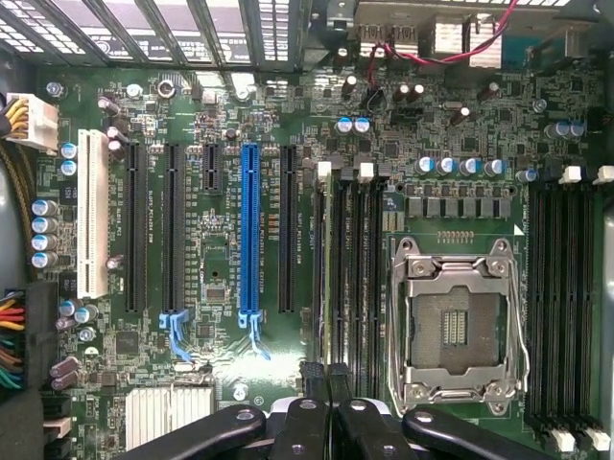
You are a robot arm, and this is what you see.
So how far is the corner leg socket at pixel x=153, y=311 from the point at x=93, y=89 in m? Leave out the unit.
corner leg socket not visible

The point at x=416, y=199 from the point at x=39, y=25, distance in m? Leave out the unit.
0.199

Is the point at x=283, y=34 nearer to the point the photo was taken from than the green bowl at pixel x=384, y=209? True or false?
green bowl not visible

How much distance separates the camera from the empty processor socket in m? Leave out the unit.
0.216

